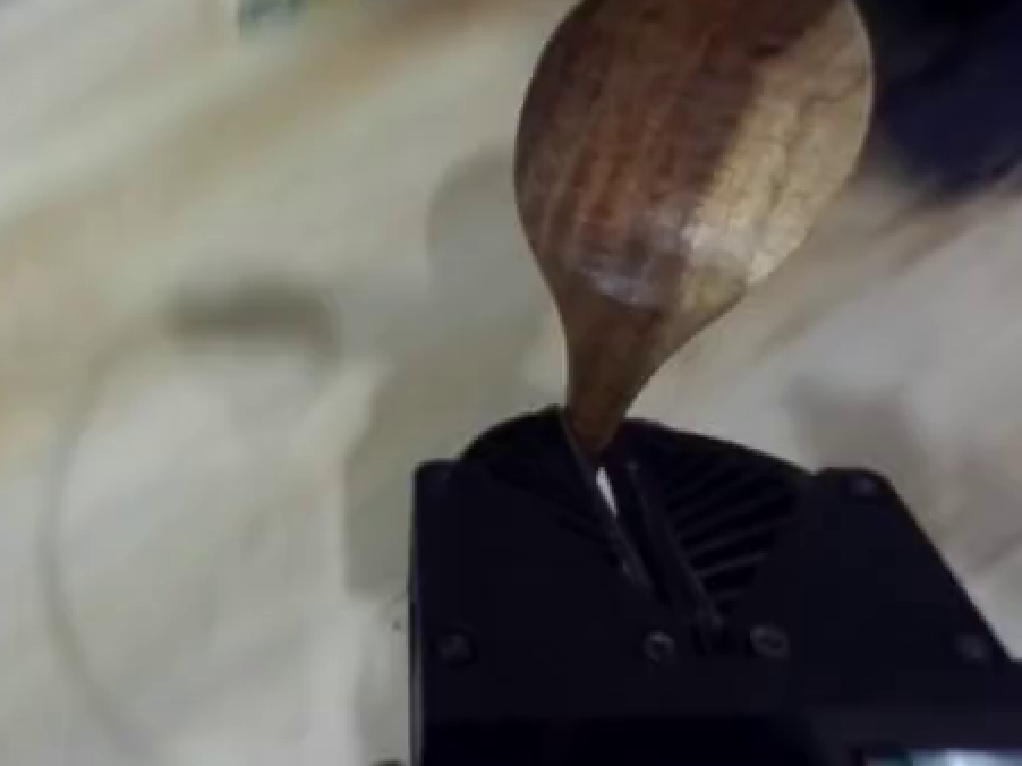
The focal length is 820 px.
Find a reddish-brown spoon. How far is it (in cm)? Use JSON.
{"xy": [694, 116], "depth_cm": 16.4}
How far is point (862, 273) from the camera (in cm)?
39.5
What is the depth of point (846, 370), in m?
0.392
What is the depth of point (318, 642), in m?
0.364
